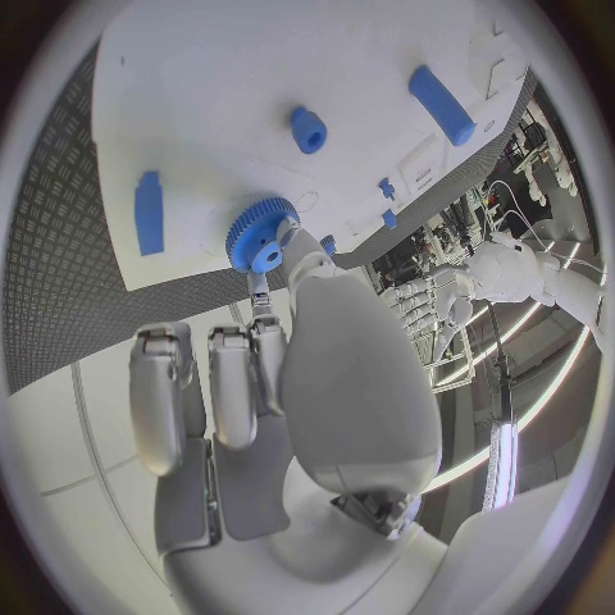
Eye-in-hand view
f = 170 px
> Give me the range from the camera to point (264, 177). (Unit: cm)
9.9 cm
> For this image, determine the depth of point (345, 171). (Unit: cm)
12.8 cm
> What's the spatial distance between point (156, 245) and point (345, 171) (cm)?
14.2 cm
